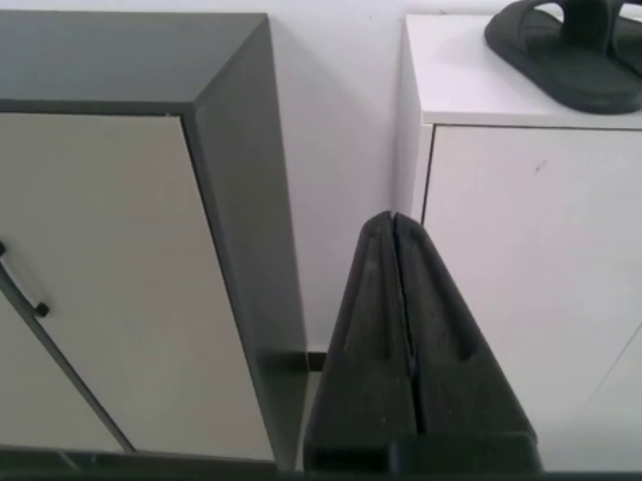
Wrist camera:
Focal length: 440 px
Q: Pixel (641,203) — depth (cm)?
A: Close to 28 cm.
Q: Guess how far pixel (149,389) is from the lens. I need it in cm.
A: 48 cm or so.
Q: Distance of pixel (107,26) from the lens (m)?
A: Around 0.38 m.
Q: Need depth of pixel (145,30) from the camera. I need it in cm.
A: Roughly 37 cm.
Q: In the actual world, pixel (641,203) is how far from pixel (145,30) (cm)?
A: I get 40 cm.
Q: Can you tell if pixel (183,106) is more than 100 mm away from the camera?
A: yep
